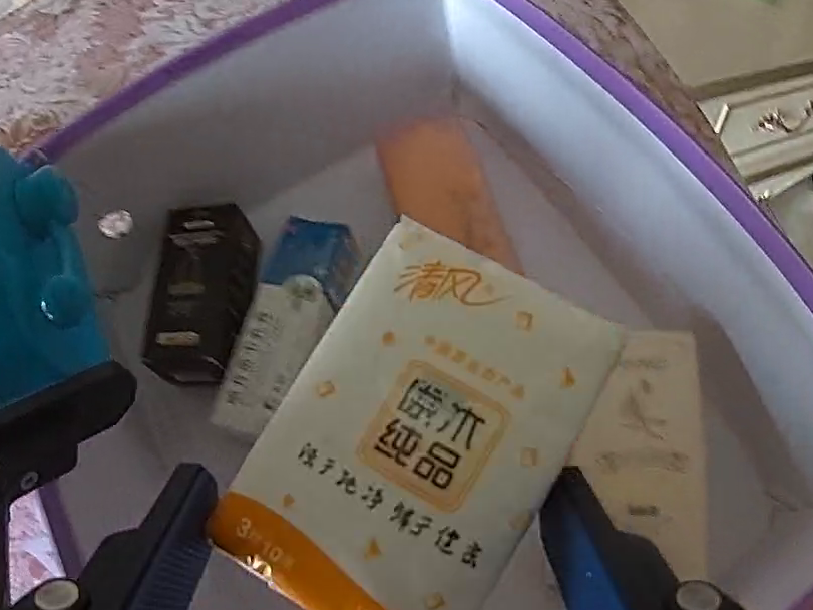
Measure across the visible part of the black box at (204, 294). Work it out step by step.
Actual span ≈ 4.8 cm
Opposite edges: (153, 284), (250, 303)
Span in pixels = √((250 - 153)² + (303 - 284)²) = 99 px
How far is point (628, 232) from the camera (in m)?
0.253
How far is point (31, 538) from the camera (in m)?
0.279
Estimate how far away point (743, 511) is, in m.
0.227
